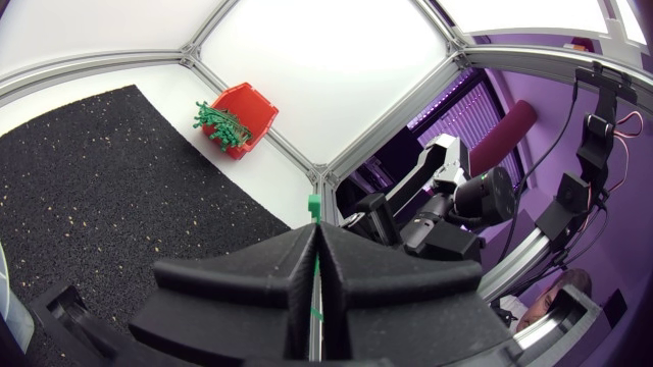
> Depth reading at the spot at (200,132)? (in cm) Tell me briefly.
52.6 centimetres from the camera.
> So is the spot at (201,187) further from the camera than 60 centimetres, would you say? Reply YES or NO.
NO
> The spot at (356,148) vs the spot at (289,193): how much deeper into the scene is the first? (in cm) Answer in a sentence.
Depth difference is 16.1 centimetres.
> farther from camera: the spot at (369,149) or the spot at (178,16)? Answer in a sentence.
The spot at (369,149) is the farther one.
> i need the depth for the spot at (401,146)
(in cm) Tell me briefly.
Maybe 197.7 centimetres.
